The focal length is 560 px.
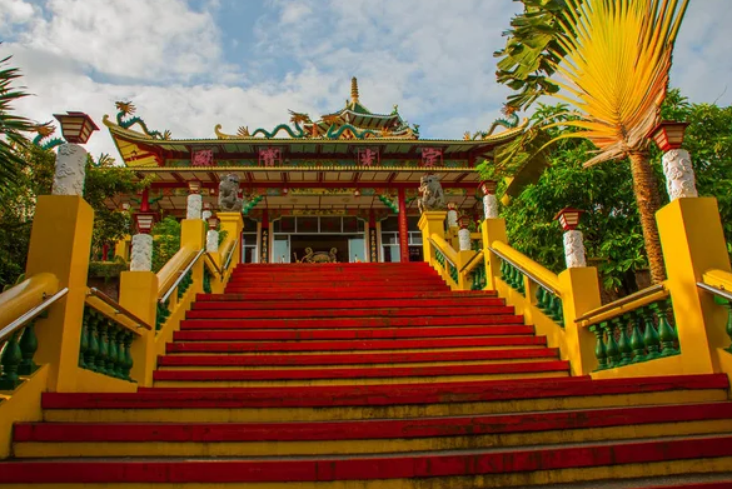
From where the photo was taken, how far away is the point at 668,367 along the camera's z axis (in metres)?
4.88

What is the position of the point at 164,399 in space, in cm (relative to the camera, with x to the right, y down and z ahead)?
(-149, 115, 418)

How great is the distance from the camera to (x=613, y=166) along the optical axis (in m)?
11.5

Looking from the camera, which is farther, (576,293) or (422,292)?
(422,292)

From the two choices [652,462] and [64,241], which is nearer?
[652,462]

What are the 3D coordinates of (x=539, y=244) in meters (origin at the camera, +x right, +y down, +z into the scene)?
(3.72, 0.00, 12.03)

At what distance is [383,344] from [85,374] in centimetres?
335

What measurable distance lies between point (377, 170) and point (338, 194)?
2.08 meters

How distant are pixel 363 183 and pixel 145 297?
16.6m

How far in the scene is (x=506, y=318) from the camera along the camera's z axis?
306 inches

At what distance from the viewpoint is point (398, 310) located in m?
7.98

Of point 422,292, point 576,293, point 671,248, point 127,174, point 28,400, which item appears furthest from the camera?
point 127,174

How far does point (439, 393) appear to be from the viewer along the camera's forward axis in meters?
4.22

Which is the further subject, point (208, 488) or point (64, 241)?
point (64, 241)

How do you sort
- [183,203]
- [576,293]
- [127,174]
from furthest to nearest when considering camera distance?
[183,203], [127,174], [576,293]

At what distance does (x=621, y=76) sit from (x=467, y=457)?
6.48m

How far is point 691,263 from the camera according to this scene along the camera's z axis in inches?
186

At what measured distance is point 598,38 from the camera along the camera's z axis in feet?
26.5

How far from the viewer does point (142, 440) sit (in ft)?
11.7

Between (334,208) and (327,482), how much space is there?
20828 millimetres

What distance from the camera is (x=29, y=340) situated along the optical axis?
399 cm

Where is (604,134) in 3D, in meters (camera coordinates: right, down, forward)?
(3.45, -1.59, 8.10)

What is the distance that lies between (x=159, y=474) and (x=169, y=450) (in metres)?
0.48
